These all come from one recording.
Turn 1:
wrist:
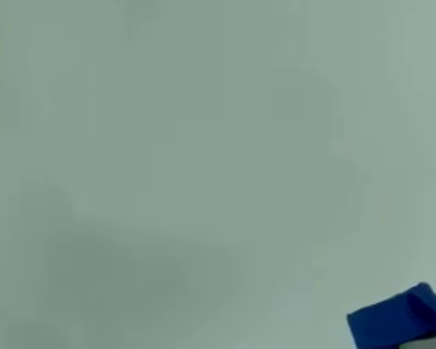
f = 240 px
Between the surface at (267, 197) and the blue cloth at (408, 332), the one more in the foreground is the blue cloth at (408, 332).
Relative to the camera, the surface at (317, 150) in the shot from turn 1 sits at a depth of 61.8 cm.
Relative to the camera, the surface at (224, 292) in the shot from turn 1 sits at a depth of 61.3 cm.
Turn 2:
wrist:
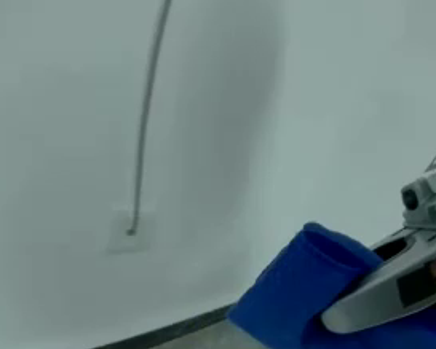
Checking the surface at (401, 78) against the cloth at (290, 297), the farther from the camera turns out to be the surface at (401, 78).
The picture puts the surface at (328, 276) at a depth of 12.0 cm.
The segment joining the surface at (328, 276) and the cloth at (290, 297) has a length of 2.7 cm.
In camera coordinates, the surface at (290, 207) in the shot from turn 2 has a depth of 81.4 cm.
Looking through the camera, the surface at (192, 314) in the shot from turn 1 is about 62.2 cm away.
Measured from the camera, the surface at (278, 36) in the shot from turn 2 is 48.6 cm away.
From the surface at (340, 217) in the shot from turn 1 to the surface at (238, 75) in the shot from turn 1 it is 49.0 cm.
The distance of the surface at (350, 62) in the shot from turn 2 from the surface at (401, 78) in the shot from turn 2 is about 20.1 cm.
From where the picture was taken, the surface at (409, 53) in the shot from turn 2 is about 66.1 cm away.
